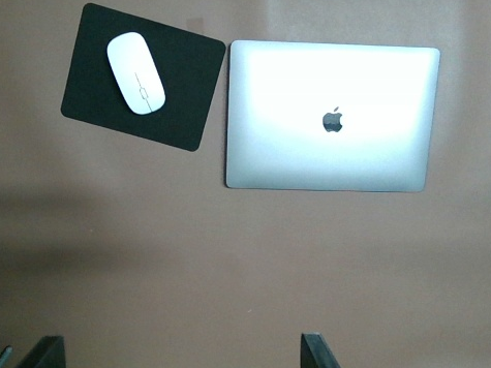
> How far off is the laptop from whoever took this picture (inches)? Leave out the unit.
23.1
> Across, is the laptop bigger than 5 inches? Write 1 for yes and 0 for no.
1
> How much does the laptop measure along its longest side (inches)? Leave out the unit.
11.9
